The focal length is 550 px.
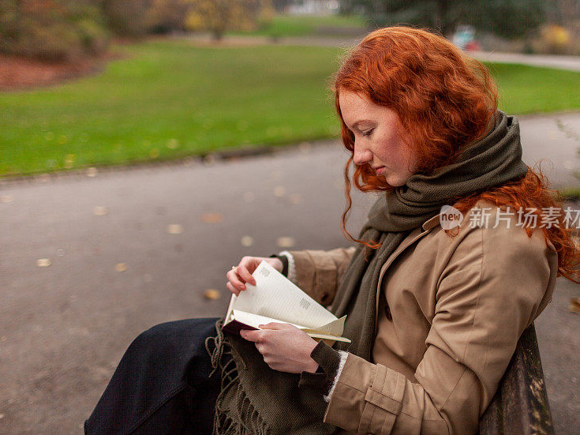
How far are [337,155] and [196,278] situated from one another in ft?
14.4

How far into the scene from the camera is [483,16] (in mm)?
15336

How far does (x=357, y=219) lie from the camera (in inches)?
213

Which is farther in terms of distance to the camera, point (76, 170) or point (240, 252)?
point (76, 170)

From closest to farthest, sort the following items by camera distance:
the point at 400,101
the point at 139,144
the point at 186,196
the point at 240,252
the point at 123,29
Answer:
the point at 400,101
the point at 240,252
the point at 186,196
the point at 139,144
the point at 123,29

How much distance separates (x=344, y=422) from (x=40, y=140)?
6.86 metres

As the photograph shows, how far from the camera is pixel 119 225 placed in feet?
16.6

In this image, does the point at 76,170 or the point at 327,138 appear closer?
the point at 76,170

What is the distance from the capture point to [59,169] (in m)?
6.62

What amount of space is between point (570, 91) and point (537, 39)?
19.2 ft

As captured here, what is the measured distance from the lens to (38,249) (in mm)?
4487

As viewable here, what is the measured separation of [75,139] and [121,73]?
33.9 feet

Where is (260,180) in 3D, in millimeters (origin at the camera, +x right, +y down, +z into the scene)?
(-348, -443, 6632)

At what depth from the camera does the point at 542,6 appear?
49.8ft

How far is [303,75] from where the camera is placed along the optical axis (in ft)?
66.8

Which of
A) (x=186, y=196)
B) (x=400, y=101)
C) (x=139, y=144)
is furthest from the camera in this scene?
(x=139, y=144)

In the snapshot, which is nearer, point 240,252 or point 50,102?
point 240,252

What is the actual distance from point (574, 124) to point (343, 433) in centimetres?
830

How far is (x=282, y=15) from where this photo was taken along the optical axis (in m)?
48.8

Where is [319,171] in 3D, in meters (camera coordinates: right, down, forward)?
(0.39, -0.59, 7.13)

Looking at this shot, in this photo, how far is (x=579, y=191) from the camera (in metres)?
4.97

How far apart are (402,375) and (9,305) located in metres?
3.01

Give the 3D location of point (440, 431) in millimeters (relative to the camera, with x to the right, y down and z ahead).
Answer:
(400, 567, 1464)
